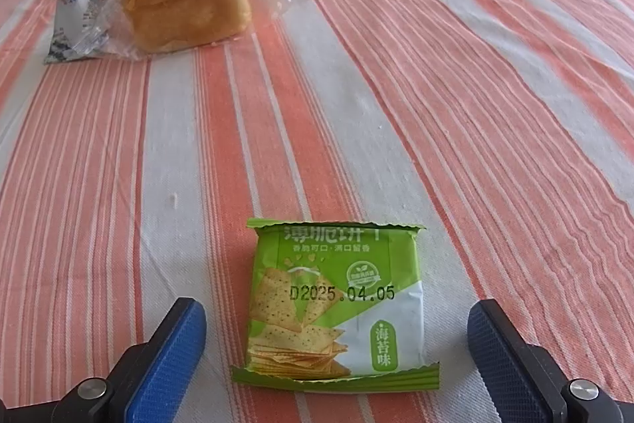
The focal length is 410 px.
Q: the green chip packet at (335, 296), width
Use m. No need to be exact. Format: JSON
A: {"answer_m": 0.05}
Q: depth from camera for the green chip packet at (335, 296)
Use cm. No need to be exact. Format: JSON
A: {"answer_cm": 11}
